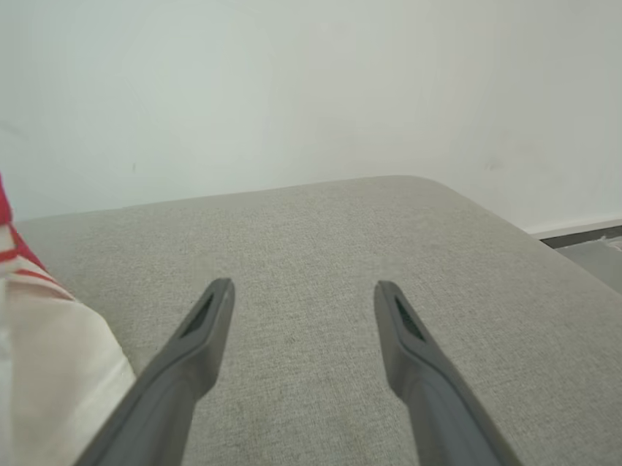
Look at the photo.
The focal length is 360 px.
1. Can you tell if the spot at pixel (153, 180) is more than 48 inches away from the camera?
No
2. farther from camera: the spot at pixel (180, 142) than the spot at pixel (368, 323)?
Yes
3. Which is farther away in this picture, the spot at pixel (595, 28) or the spot at pixel (172, 100)? Tell me briefly.
The spot at pixel (595, 28), I'd say.
